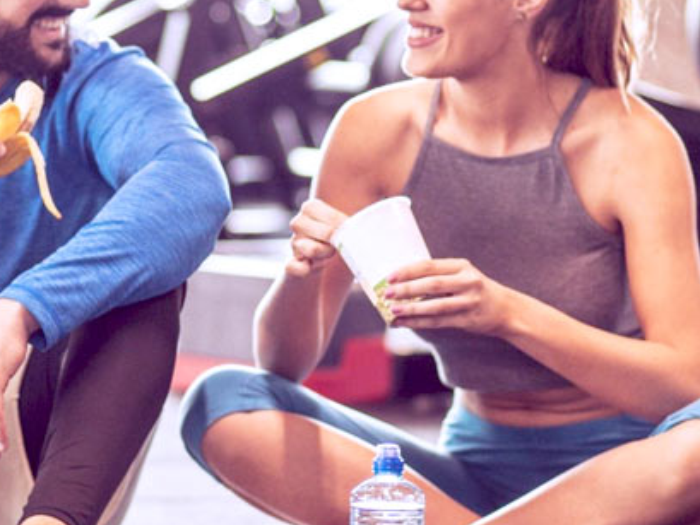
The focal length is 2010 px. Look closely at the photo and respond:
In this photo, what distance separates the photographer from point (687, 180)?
224 centimetres

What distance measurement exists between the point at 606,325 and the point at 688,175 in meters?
0.19

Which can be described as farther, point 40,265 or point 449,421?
point 449,421

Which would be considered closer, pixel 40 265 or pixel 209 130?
pixel 40 265

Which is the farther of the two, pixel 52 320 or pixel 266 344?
pixel 266 344

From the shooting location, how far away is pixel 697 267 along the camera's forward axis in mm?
2221

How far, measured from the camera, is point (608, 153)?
2252 millimetres

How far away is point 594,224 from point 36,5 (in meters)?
0.66

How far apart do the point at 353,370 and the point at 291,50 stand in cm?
237

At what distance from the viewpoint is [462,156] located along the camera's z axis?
90.7 inches

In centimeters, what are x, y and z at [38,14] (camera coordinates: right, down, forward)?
(-34, -27, 215)

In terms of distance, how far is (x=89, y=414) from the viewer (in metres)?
2.03

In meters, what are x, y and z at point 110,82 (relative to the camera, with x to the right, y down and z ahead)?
(-0.27, -0.20, 2.24)

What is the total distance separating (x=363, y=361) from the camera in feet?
13.4

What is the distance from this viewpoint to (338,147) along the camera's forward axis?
2316 mm

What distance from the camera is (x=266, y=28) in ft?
26.3

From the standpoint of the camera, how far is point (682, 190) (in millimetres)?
2233

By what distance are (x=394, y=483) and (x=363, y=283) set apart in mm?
288

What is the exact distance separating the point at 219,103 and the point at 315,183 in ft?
13.2

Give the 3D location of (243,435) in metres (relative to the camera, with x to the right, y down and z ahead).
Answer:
(-0.12, 0.19, 2.25)

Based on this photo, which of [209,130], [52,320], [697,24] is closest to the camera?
[52,320]

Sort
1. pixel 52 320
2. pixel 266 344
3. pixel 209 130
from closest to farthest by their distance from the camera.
pixel 52 320 → pixel 266 344 → pixel 209 130

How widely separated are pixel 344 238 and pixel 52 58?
0.42m
